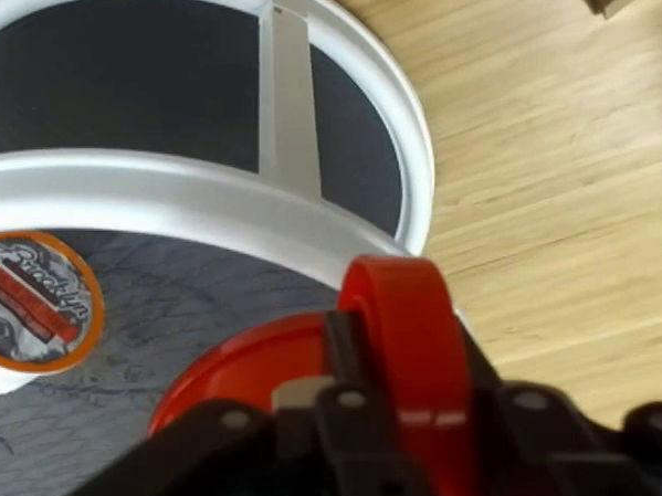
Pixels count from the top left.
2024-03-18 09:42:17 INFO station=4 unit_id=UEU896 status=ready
In this photo, does the spot at pixel column 286, row 140 lie less than 60 centimetres from the point the shot was taken from? Return a boolean.
=> True
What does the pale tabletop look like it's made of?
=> Light-coloured wood
The orange-edged lid seen at column 25, row 305 to the spot at pixel column 393, row 401, how far in centimeters? No need to be exact. Number only.
=> 15
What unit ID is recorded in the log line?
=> The unit ID in the log line is UEU896.
Checking: how far is the spot at pixel column 454, row 134 from my camera right now in centimeters? No need to be exact. Number only.
=> 45
How much further from the lens than the orange-edged lid seen at column 25, row 305 is the spot at pixel column 250, row 324 in centimeters? No need to be exact. Number only.
=> 5
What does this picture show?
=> A close view from above of a gripper holding something red over a round, white-rimmed rack with a dark grey base, with a coffee pod on it, on a light wooden surface.
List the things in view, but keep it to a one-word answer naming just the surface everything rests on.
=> Table
